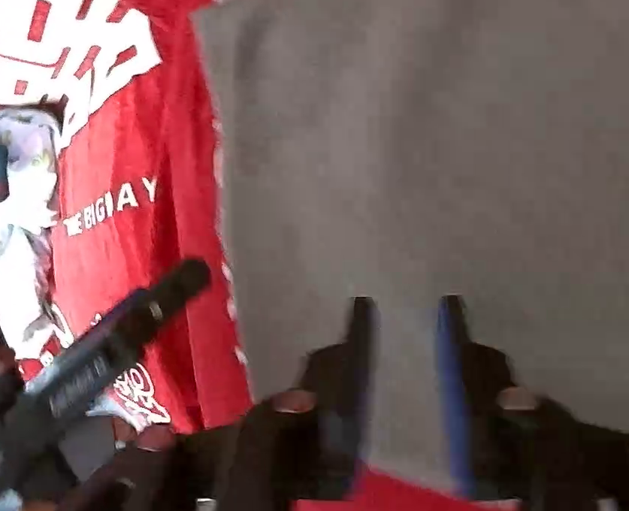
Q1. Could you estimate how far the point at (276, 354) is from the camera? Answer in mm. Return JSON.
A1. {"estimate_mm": 209}

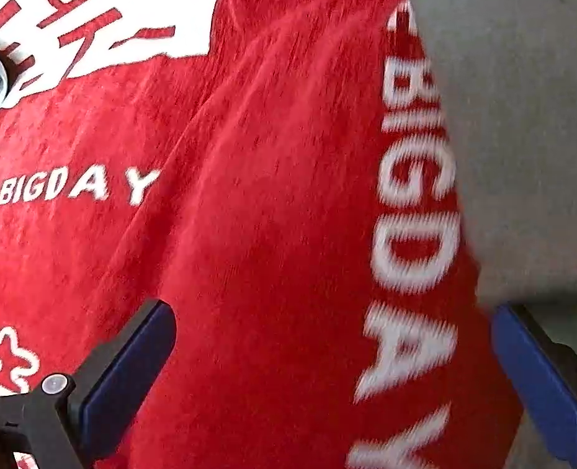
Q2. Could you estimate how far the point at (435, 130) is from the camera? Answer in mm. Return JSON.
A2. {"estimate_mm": 150}

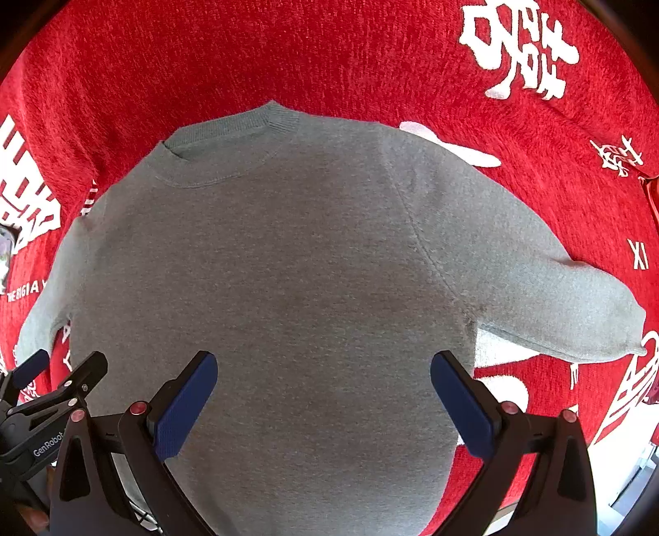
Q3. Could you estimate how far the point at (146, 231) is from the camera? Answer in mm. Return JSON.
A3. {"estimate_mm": 196}

